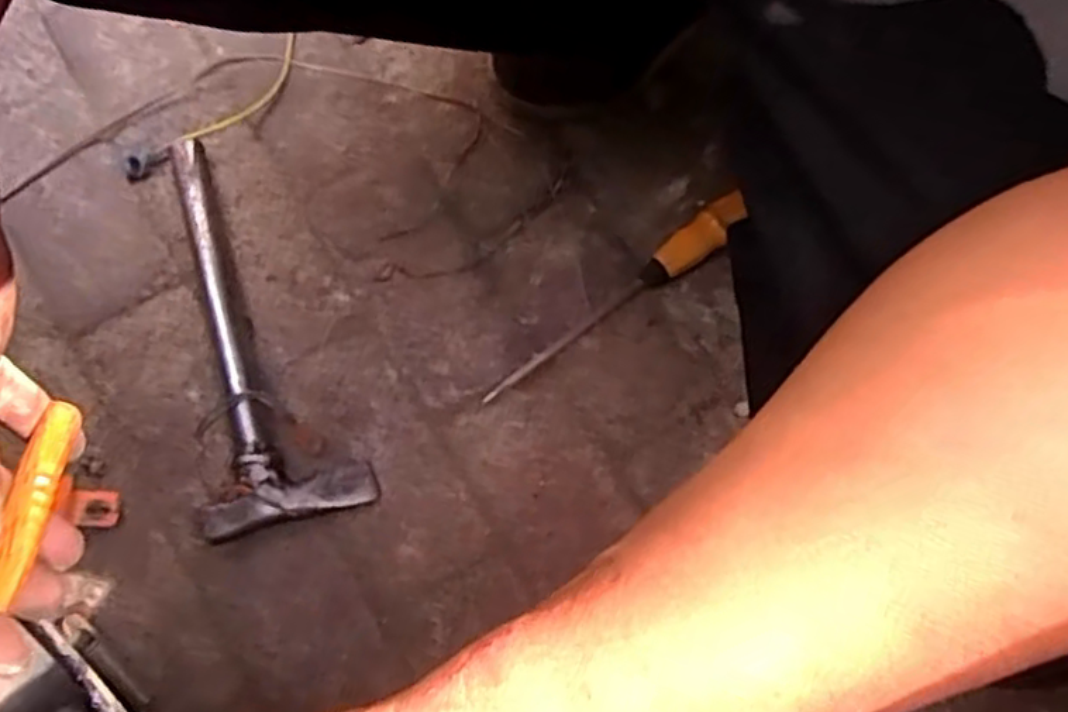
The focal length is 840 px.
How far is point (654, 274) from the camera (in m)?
0.614
